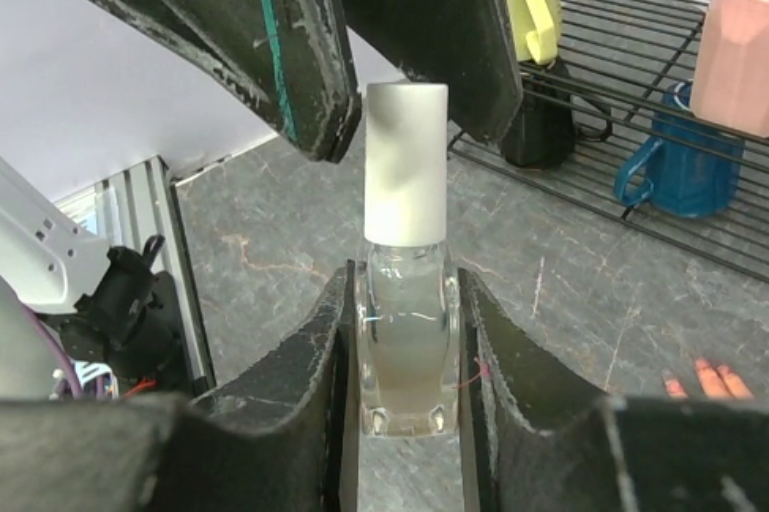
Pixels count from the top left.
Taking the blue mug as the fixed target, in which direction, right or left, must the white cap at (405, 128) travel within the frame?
right

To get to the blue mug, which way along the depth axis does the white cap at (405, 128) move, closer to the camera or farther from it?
farther

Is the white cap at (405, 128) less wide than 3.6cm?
yes

